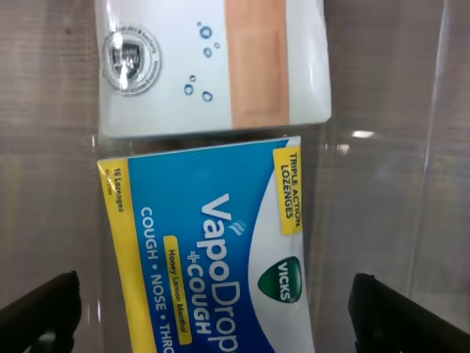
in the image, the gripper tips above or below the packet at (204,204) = Below.
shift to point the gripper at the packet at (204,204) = 0.004m left and 0.011m up.
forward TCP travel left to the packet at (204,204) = 0.031m.
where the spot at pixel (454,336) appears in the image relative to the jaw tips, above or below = Below.
